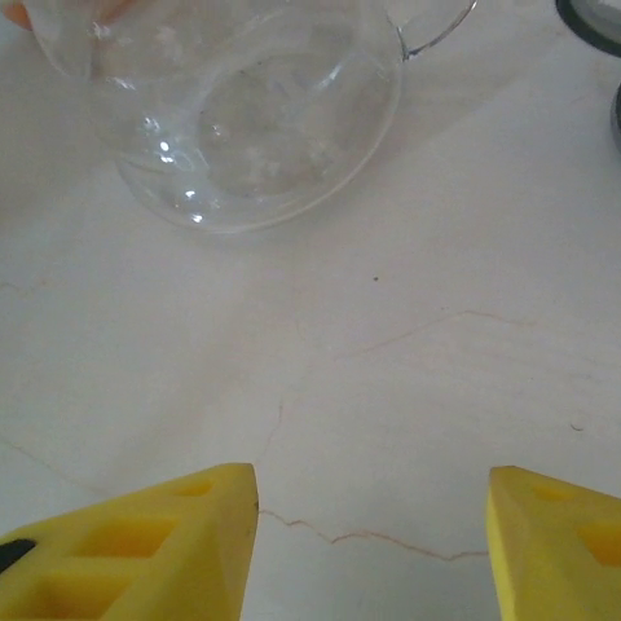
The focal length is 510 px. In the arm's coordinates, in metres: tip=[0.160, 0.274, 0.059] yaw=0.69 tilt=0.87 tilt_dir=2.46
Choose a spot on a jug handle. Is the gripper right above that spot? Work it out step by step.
Jug handle: pixel (417, 31)
Spot straight below the gripper: (411, 498)
Error right in the picture ≈ 0.006 m
Error up in the picture ≈ 0.170 m
Picture right, in the arm's axes = (cos(yaw), sin(yaw)) = (cos(0.69), sin(0.69)) = (0.771, 0.637)
Picture up, in the arm's axes = (-sin(yaw), cos(yaw)) = (-0.637, 0.771)
Move = error right * picture right + error up * picture up = 0.006 * (0.771, 0.637) + 0.170 * (-0.637, 0.771) = (-0.104, 0.135) m
New position = tip + move = (0.160, 0.274) + (-0.104, 0.135) = (0.056, 0.409) m
Distance to move = sqrt((-0.104)^2 + 0.135^2) = 0.170 m
Lined up (within 0.02 m)? 0.170 >= 0.02, so no
